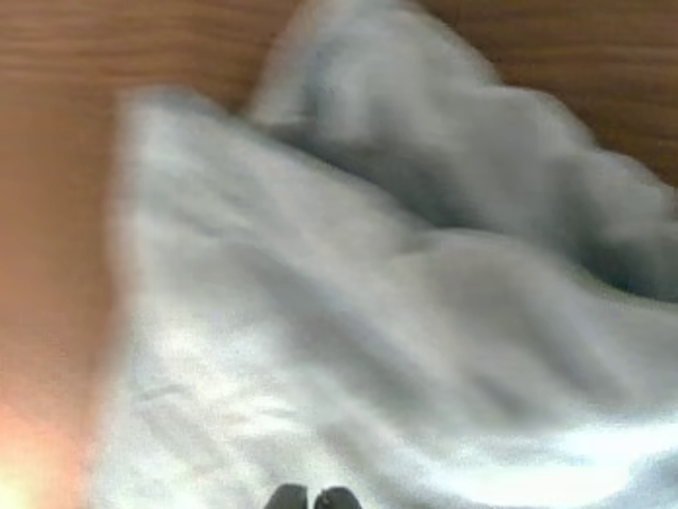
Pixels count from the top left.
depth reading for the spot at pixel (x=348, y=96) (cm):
15.4
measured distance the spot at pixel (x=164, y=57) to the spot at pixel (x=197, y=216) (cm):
8.9
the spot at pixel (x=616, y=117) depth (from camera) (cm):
14.2
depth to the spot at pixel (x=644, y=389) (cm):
10.3
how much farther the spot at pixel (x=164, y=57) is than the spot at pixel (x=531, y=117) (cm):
9.9
